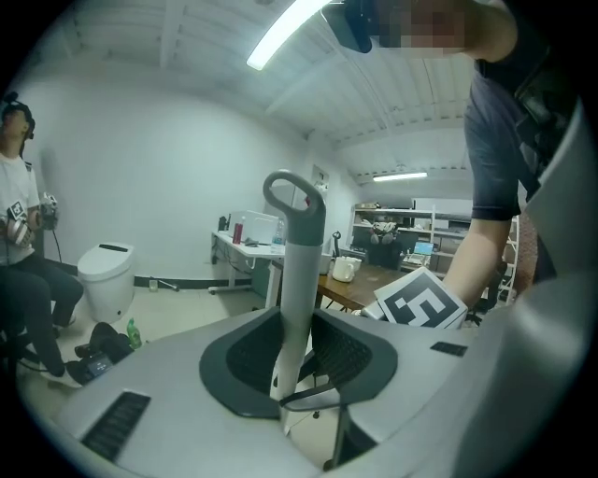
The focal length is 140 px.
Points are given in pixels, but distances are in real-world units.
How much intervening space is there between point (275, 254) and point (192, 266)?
1364 millimetres

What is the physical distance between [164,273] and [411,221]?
523.6cm

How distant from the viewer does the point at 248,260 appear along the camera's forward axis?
6.586ft

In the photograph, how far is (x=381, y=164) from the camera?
304.5cm

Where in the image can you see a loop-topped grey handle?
(296,247)

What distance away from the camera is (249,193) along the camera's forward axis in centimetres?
192.3

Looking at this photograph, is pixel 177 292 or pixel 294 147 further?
pixel 294 147

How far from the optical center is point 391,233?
1.636 m

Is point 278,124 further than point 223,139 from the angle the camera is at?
Yes

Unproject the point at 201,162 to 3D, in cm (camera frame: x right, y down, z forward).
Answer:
(-113.7, -87.9, 145.3)

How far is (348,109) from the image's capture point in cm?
175.0

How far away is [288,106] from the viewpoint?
6.212 ft

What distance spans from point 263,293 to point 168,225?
1.505 metres

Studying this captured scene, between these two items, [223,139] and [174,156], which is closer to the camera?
[174,156]

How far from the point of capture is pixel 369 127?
6.589 feet

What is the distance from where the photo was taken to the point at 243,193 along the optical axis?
187.2 cm

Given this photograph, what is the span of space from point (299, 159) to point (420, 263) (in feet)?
9.452

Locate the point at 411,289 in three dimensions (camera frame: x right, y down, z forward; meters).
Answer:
(0.113, 0.054, 0.106)
